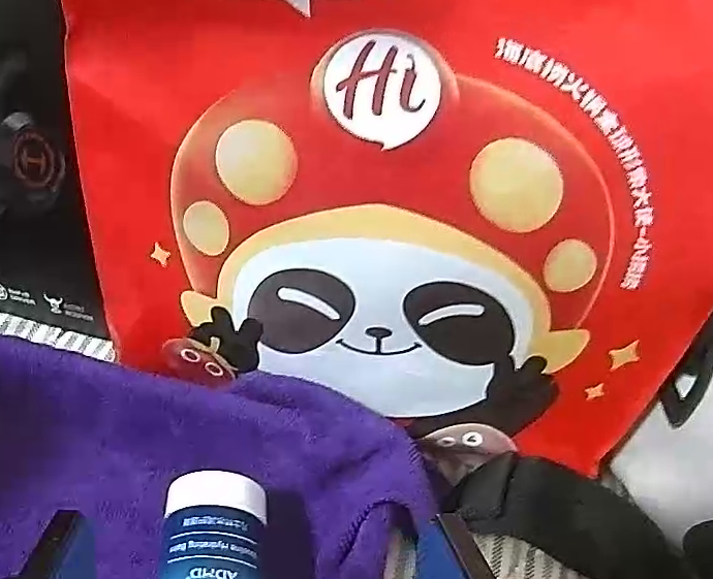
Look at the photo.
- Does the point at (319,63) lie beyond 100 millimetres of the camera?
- Yes.
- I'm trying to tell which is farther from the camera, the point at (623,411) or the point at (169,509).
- The point at (623,411).
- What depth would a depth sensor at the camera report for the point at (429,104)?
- 174 millimetres.
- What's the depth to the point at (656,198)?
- 176 millimetres.
